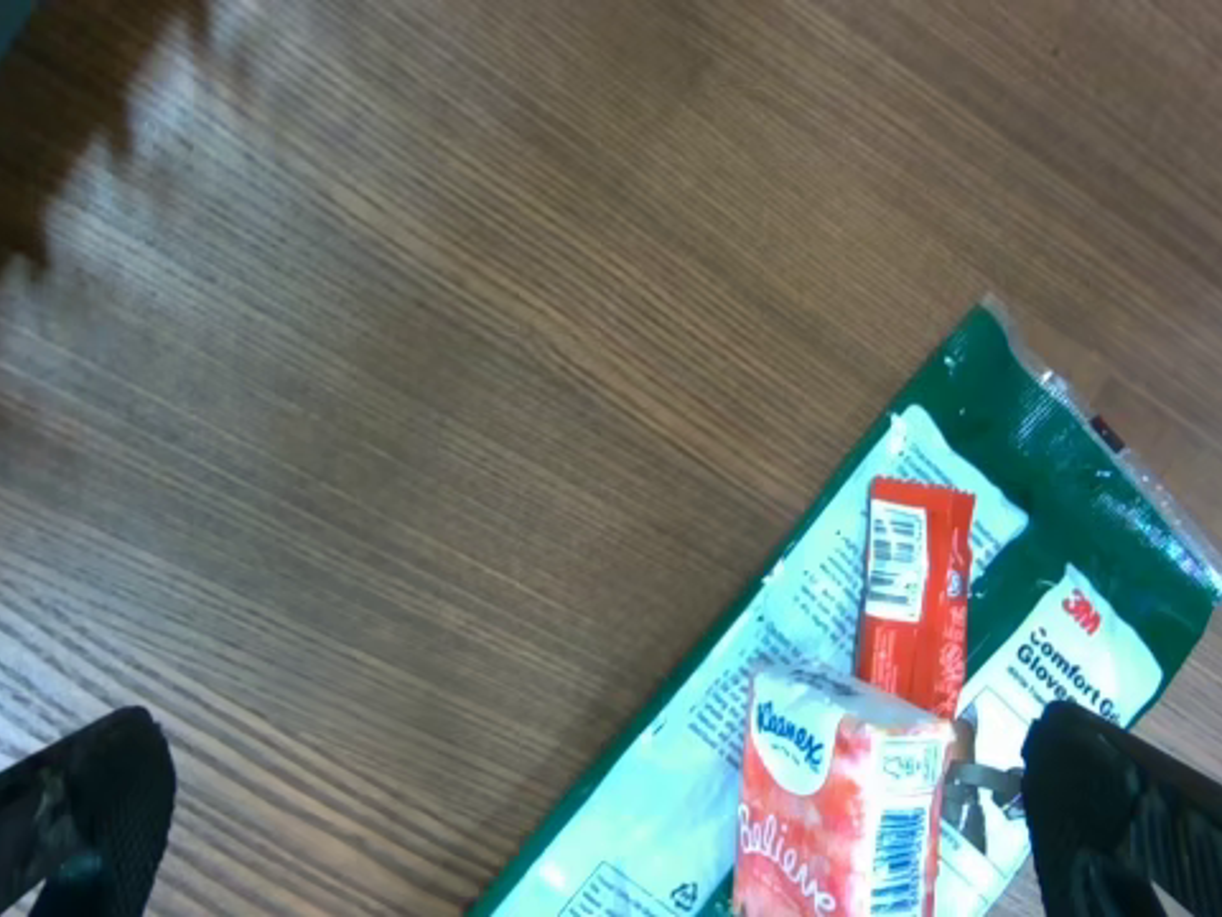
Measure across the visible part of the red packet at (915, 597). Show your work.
True span ≈ 2.8 cm
Edge pixels: (867, 593), (966, 602)
Span in pixels = √((966 - 867)² + (602 - 593)²) = 99 px
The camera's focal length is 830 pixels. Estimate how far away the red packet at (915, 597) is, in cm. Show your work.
Distance = focal length × true span / span in pixels = 830 × 2.8 / 99 = 23.5 cm
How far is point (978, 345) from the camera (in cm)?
25.7
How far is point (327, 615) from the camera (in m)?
0.22
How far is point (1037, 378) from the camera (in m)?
0.26
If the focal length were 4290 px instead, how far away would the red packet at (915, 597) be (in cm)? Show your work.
Distance = focal length × true span / span in pixels = 4290 × 2.8 / 99 = 121.3 cm
